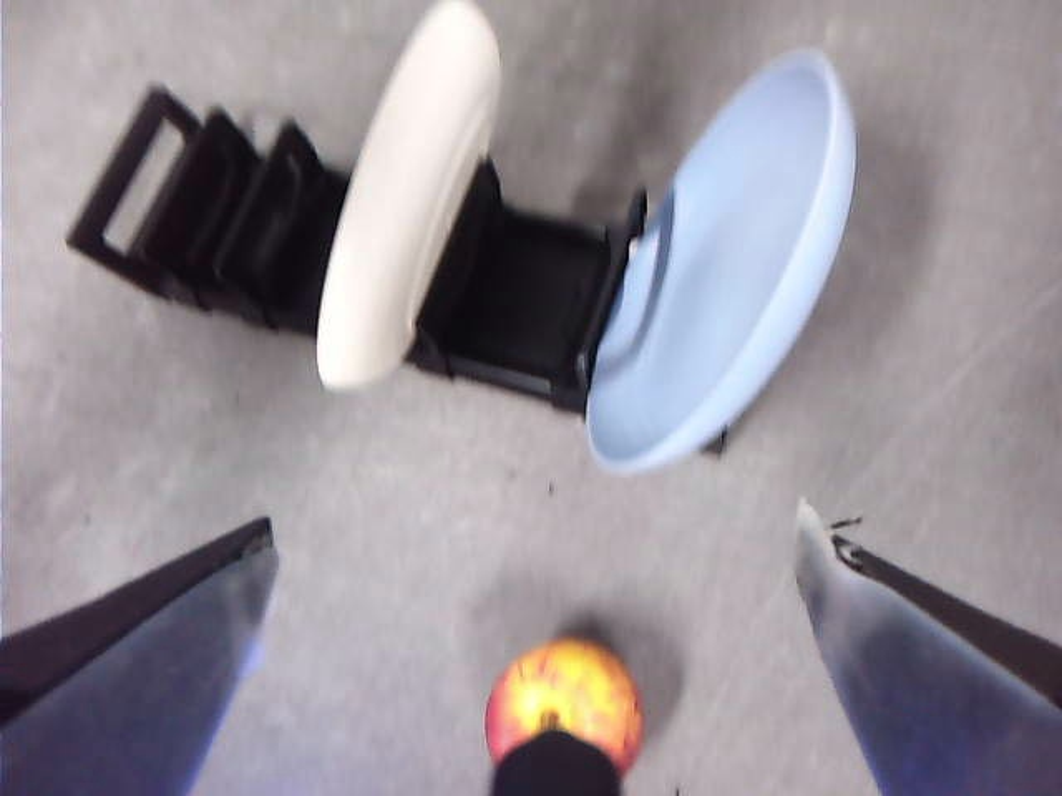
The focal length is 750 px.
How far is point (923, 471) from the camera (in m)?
0.388
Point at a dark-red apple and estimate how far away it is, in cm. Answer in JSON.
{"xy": [563, 698], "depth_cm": 33.1}
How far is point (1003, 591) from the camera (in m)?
0.364
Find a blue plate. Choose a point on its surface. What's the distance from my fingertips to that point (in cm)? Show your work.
Where the fingertips would meet: at (543, 540), depth ≈ 13.4 cm
Blue plate: at (730, 264), depth ≈ 35.6 cm
Forward = object depth - fingertip depth = 35.6 - 13.4 = 22.2 cm
Right of the fingertips ≈ 8.9 cm
Down from the fingertips ≈ -8.8 cm
Distance = √(forward² + right² + down²) = √(22.2² + 8.9² + (-8.8)²) = 25.5 cm
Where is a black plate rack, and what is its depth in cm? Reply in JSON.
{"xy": [516, 307], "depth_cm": 45.3}
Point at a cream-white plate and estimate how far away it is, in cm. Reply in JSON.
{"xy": [412, 191], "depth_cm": 29.7}
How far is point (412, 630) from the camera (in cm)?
9.0
